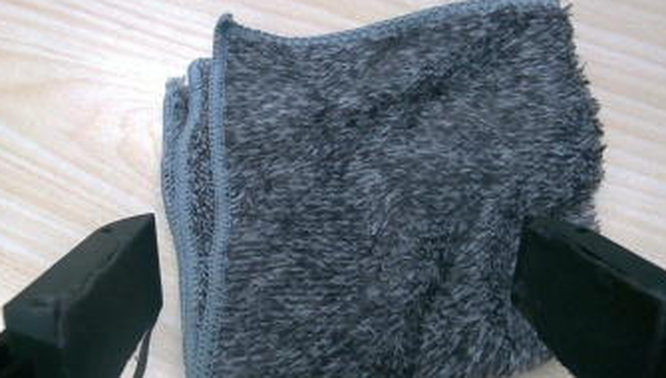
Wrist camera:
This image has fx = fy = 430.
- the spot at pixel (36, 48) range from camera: 19.0 centimetres.
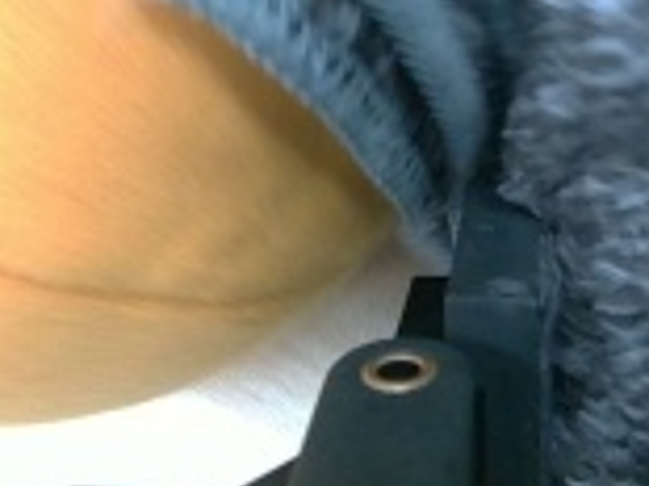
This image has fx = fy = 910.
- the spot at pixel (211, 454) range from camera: 13.7 centimetres.
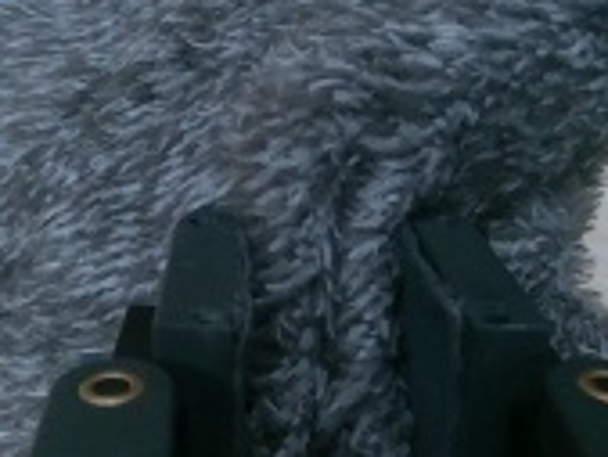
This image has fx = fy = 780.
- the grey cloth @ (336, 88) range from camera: 9.7 centimetres.
